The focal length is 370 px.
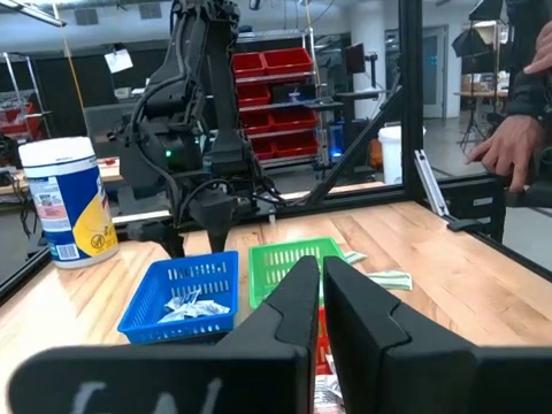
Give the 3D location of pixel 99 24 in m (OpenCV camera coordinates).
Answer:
(-1.659, -1.716, 3.549)

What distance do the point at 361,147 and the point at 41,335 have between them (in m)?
0.622

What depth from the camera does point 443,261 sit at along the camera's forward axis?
50.6 centimetres

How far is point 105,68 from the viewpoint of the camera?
3.376 m

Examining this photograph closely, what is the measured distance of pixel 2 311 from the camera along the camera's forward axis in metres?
0.507

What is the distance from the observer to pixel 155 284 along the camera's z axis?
460mm

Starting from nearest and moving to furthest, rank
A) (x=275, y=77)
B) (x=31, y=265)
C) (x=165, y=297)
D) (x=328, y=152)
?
1. (x=165, y=297)
2. (x=31, y=265)
3. (x=275, y=77)
4. (x=328, y=152)

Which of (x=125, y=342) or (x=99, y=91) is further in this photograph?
(x=99, y=91)

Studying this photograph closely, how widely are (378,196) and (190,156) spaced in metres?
0.445

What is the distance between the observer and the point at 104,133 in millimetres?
2201

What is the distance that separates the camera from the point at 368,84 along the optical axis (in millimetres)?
3568

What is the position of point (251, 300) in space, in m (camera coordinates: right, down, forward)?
(-0.026, 0.099, 0.393)

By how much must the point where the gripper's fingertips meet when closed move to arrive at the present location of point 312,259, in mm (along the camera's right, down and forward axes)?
(-4, -6, -6)

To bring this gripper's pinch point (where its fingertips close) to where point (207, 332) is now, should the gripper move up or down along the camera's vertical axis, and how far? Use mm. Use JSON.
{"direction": "down", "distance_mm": 94}

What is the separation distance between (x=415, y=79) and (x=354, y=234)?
1.075 feet

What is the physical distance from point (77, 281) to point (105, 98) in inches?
129.78

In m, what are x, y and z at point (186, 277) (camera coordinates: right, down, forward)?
(-0.113, 0.090, 0.479)

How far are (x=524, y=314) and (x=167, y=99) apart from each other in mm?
477

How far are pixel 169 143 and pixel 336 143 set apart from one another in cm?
310.0

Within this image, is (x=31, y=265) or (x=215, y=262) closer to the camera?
(x=215, y=262)

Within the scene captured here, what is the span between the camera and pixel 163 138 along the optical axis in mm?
452

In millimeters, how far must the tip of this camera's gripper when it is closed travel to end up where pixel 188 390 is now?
76

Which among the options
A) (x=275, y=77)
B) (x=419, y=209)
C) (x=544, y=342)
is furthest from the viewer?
(x=275, y=77)

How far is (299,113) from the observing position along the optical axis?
3.215 metres

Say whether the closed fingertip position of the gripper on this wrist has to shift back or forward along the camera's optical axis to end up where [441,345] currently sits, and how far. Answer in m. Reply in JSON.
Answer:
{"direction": "back", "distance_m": 0.052}

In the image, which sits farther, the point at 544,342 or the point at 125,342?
the point at 125,342

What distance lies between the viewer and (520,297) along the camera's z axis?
0.407m
